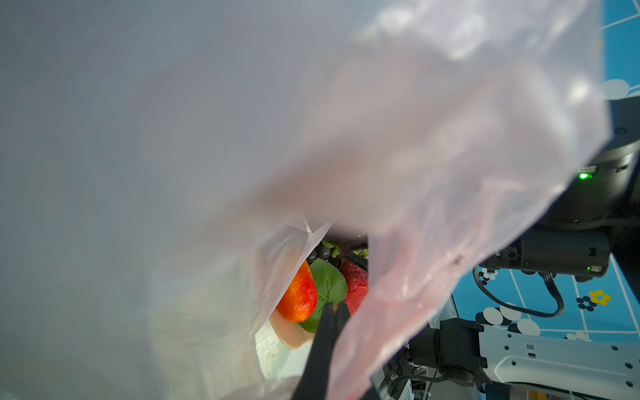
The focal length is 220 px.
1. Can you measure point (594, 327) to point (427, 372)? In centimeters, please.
43.4 centimeters.
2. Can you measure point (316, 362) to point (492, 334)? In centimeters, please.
46.4 centimeters.
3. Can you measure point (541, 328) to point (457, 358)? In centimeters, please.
41.4 centimeters.
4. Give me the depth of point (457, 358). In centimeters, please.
38.2 centimeters.
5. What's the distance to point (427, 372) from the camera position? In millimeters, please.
466 millimeters.
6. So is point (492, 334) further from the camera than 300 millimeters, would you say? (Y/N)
Y.
